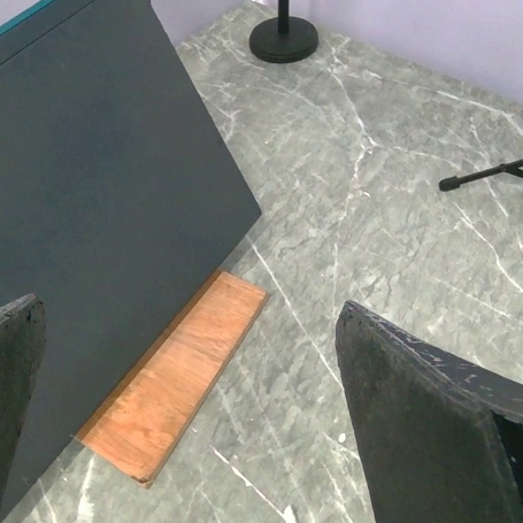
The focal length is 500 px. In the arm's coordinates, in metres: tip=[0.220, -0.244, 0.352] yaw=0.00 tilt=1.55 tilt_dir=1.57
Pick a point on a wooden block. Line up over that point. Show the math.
Wooden block: pixel (135, 428)
Spot straight below the gripper: (242, 519)
Error right in the image: about -0.095 m
Error up in the image: about 0.073 m
Image right, in the arm's axes = (cos(yaw), sin(yaw)) = (cos(0.00), sin(0.00)) = (1.000, 0.000)
Image up, in the arm's axes = (-sin(yaw), cos(yaw)) = (0.000, 1.000)
Move = error right * image right + error up * image up = -0.095 * (1.000, 0.000) + 0.073 * (0.000, 1.000) = (-0.095, 0.073) m
Goal = tip + move = (0.220, -0.244) + (-0.095, 0.073) = (0.125, -0.171) m
Length of the move = sqrt((-0.095)^2 + 0.073^2) = 0.120 m
Lined up before moving (within 0.02 m)? 0.120 >= 0.02, so no
